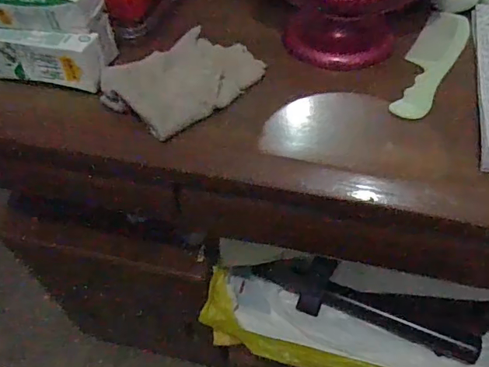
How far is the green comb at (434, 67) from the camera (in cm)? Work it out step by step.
Edges: (456, 14), (398, 117)
Physical size ≈ 12.8 cm
Size in the image = √((456 - 398)² + (117 - 14)²) = 118 px
Focal length ≈ 470 px
Distance = focal length · physical size / size in the image = 470 · 12.8 / 118 = 51.0 cm
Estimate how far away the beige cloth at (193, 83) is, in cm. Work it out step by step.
Edges: (115, 111), (248, 50)
Physical size ≈ 14.7 cm
Size in the image = √((248 - 115)² + (111 - 50)²) = 146 px
Distance = focal length · physical size / size in the image = 470 · 14.7 / 146 = 47.3 cm
